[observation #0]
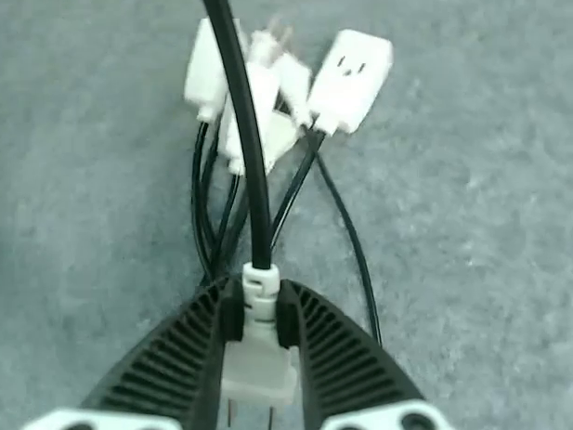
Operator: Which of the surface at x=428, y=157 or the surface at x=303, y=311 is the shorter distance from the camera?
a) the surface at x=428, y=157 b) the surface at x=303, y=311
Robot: b
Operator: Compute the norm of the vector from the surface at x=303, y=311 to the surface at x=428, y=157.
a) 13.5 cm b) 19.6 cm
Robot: a
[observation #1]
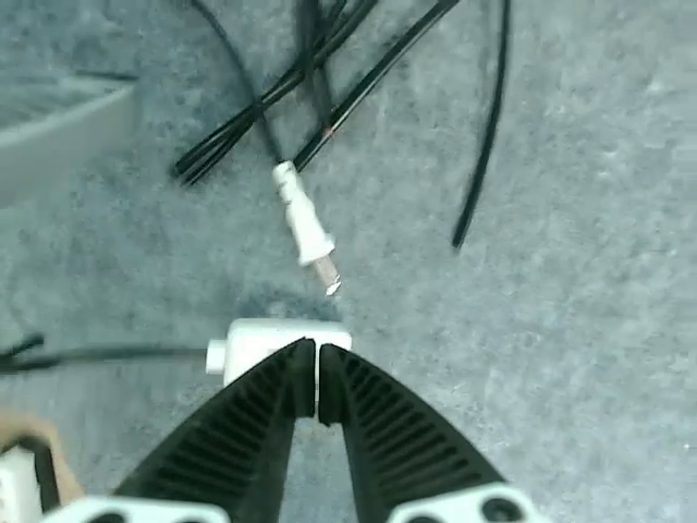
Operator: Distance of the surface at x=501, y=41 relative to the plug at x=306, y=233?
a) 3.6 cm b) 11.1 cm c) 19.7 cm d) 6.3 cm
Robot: b
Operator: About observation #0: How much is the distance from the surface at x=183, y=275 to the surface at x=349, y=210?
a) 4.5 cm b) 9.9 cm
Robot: b
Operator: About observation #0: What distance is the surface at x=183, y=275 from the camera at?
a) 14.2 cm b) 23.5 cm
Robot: b
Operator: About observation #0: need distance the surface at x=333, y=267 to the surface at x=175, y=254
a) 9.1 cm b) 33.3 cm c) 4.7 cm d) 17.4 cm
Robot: a
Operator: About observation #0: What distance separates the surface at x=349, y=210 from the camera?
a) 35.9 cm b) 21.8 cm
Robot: b
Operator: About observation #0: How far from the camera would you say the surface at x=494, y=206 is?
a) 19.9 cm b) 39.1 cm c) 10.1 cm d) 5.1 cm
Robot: a
